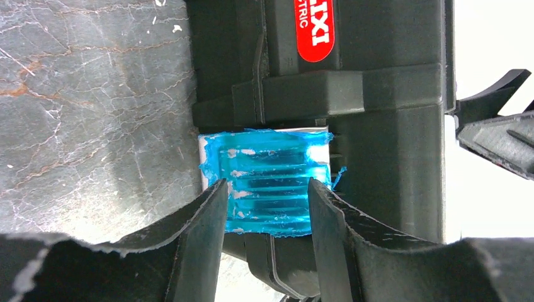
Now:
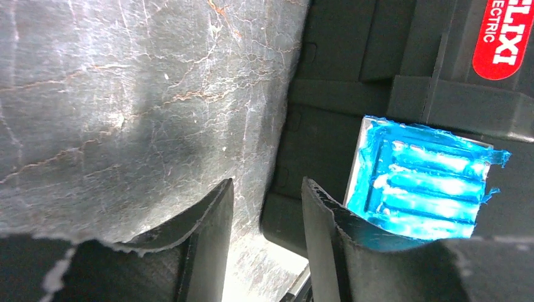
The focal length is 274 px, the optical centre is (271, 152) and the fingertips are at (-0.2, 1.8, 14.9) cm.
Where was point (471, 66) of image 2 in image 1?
[297, 54]
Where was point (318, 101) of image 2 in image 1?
[210, 121]
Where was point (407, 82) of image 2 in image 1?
[240, 90]
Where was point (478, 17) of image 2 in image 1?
[291, 6]
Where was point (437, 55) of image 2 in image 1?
[255, 57]
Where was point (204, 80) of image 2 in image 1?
[60, 152]
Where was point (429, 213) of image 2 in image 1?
[279, 207]
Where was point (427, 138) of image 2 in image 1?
[254, 139]
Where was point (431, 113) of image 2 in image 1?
[263, 112]
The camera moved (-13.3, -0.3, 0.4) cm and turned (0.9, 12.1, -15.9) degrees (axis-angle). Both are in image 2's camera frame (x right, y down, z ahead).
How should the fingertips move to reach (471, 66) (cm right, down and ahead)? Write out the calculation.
Same point in image 1: (297, 54)
Lens distortion: small
With the camera's turn undone = (297, 54) rotated by (-0.9, -12.1, 15.9) degrees = (265, 62)
Disparity in x = 265 − 471 = -206 px
Pixels from centre = 265 − 271 = -6 px
Depth = (focal length × move right − pixels from centre × move ahead) / disparity = (274 × (-13.3) − (-6) × 0.4) / (-206) = (-3644.2 − (-2.4)) / (-206) = -3641.8 / (-206) = 17.7 cm
Right of the camera ≈ 13.1 cm
Down from the camera ≈ -5.6 cm
Offset = (right, down, depth) − fingertips = (13.1, -5.6, 17.7) − (-0.2, 1.8, 14.9) = (13.3, -7.4, 2.8) cm
Between the fingers? no
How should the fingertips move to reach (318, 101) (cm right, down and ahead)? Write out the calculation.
Same point in image 1: (210, 121)
Lens distortion: small
With the camera's turn undone = (210, 121) rotated by (-0.9, -12.1, 15.9) degrees = (158, 98)
Disparity in x = 158 − 318 = -160 px
Pixels from centre = 158 − 271 = -113 px
Depth = (focal length × move right − pixels from centre × move ahead) / disparity = (274 × (-13.3) − (-113) × 0.4) / (-160) = (-3644.2 − (-45.2)) / (-160) = -3599 / (-160) = 22.5 cm
Right of the camera = (x − centre x) × depth / focal length = (318 − 271) × 22.5 / 274 = 3.9 cm
Down from the camera = (y − centre y) × depth / focal length = (101 − 152) × 22.5 / 274 = -4.2 cm
Offset = (right, down, depth) − fingertips = (3.9, -4.2, 22.5) − (-0.2, 1.8, 14.9) = (4.1, -6.0, 7.6) cm
Between the fingers? no
